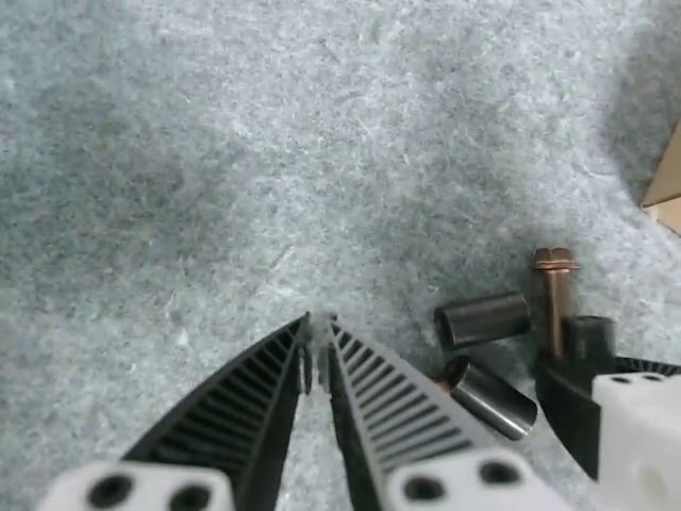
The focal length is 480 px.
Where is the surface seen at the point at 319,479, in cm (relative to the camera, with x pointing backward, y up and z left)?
(-18.0, -8.4, 0.8)

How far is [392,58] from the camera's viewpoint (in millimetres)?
216

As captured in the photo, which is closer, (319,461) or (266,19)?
(319,461)

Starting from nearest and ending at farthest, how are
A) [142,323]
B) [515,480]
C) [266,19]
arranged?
[515,480] → [142,323] → [266,19]

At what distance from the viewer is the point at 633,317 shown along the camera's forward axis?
21.2 centimetres

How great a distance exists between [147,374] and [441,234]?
0.129 meters

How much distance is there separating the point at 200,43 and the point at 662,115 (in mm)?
219

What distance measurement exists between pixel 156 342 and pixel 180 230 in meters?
0.043

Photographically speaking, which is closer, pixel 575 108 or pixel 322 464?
pixel 322 464

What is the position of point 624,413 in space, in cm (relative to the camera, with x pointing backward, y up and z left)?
(-13.0, -4.3, -7.6)

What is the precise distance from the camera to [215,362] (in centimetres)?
18.2

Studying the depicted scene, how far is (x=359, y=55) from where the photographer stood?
8.42 inches

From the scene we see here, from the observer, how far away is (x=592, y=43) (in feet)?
0.771

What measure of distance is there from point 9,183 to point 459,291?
0.595 feet

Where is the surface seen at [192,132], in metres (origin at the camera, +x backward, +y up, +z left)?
(-0.196, 0.050, 0.061)

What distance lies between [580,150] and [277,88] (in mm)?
141

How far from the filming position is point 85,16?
19.8 centimetres

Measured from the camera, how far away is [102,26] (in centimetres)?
19.8

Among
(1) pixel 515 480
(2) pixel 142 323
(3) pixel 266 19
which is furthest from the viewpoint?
(3) pixel 266 19

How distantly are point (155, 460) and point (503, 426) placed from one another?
5.69 inches

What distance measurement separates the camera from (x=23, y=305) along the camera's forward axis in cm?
17.5

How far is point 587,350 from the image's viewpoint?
0.562ft

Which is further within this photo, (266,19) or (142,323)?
(266,19)
